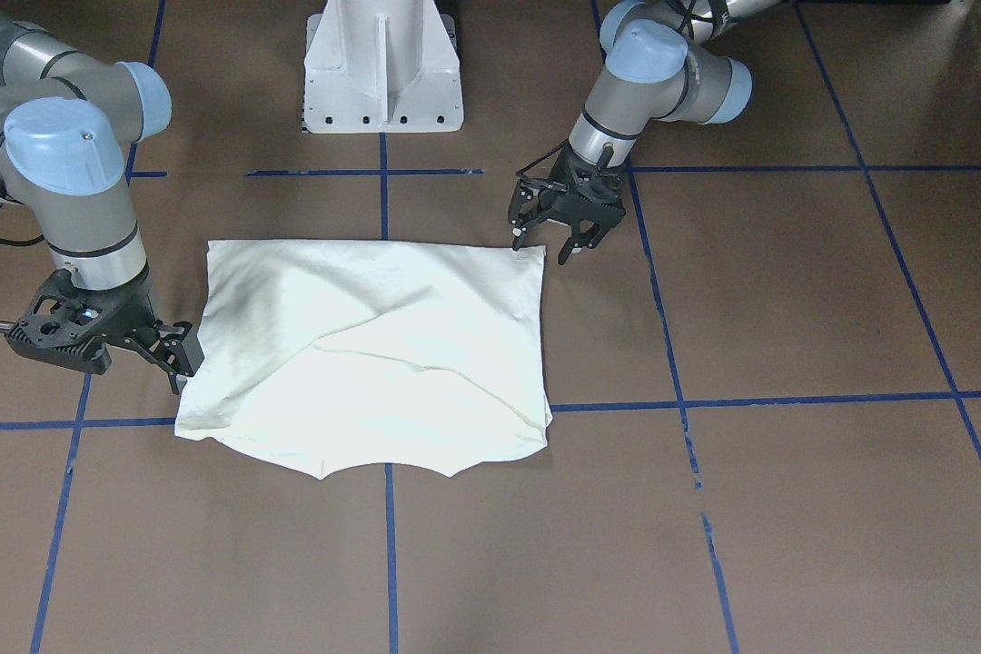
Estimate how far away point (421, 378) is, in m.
0.843
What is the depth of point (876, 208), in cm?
101.2
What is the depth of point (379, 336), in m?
0.857
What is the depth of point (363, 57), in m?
0.992
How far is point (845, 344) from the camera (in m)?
0.912
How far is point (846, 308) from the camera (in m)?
0.929
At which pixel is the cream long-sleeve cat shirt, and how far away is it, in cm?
(322, 358), 83.1 cm
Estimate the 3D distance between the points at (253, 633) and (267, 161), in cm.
68.4
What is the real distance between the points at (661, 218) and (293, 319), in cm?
58.8
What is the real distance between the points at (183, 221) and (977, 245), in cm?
124.2
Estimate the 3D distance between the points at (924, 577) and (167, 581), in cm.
92.3
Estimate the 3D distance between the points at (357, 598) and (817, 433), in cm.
64.3
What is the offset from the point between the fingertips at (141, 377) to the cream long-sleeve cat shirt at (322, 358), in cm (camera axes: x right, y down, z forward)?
18.7, -1.7, 11.7
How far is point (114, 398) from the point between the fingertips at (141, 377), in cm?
14.1
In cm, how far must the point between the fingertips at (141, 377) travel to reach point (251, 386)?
14.6
